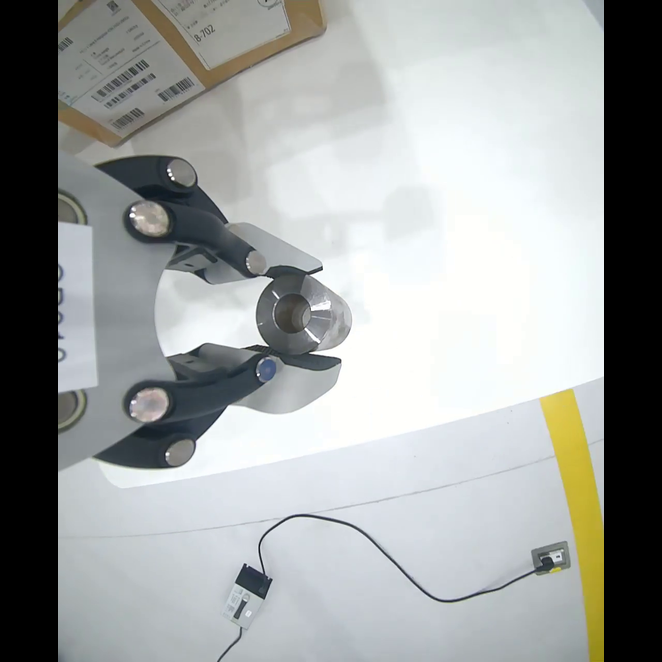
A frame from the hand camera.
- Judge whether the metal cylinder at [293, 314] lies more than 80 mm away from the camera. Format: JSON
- {"value": true}
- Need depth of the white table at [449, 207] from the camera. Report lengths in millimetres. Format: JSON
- {"value_mm": 182}
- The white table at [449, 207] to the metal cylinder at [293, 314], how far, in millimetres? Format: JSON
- {"value_mm": 153}
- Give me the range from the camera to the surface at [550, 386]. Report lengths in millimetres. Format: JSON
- {"value_mm": 175}
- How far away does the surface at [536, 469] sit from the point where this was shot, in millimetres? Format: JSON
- {"value_mm": 715}
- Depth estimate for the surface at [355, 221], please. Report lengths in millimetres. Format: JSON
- {"value_mm": 199}
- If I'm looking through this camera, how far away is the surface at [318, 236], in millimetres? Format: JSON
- {"value_mm": 207}
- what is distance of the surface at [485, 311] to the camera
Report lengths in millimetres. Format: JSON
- {"value_mm": 182}
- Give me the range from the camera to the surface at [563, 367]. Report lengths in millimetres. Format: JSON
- {"value_mm": 172}
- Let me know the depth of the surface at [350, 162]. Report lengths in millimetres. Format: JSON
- {"value_mm": 196}
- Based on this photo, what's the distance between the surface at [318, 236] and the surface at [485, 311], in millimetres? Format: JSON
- {"value_mm": 144}
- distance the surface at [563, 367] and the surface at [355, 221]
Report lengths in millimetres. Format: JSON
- {"value_mm": 195}
